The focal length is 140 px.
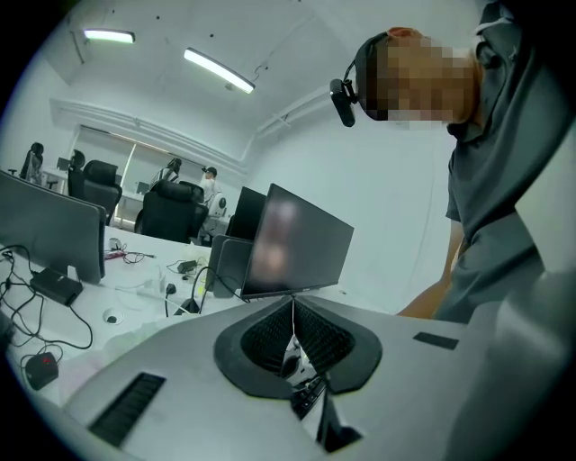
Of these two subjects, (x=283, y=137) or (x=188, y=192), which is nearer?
(x=188, y=192)

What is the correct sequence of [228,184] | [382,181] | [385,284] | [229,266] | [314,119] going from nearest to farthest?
[229,266] → [385,284] → [382,181] → [314,119] → [228,184]

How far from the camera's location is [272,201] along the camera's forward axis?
1.247 feet

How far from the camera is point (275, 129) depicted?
2203mm

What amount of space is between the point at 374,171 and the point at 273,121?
2002 mm

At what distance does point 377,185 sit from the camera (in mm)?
1044

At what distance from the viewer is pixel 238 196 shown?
308.7 cm

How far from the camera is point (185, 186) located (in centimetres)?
110.8

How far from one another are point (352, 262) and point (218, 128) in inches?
122.28

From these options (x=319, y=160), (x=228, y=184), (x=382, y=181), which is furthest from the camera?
(x=228, y=184)

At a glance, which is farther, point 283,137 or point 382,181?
point 283,137

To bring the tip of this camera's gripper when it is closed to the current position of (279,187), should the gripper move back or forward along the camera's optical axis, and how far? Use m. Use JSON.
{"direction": "forward", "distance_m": 0.275}

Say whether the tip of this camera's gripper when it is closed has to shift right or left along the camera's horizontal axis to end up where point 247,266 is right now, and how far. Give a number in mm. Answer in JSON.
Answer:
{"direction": "left", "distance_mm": 132}

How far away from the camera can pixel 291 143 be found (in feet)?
7.030

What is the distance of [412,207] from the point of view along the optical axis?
81.5 centimetres

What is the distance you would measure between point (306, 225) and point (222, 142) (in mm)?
2786

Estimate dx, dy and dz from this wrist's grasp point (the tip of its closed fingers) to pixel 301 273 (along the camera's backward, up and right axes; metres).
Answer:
(-0.427, -0.125, 0.039)

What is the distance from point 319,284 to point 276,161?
7.582 feet

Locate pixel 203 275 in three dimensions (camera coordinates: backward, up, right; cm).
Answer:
(-56.2, -21.6, -40.9)

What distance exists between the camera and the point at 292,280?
0.507 m

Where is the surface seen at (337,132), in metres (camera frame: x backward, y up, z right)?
(-1.474, 1.237, 0.594)

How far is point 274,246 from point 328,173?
133.9cm

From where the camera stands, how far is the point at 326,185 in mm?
1448

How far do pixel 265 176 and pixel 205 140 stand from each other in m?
1.365

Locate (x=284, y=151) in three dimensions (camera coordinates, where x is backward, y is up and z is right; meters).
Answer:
(-2.223, 1.385, -0.100)

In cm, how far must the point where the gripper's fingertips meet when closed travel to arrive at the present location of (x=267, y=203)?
30.2
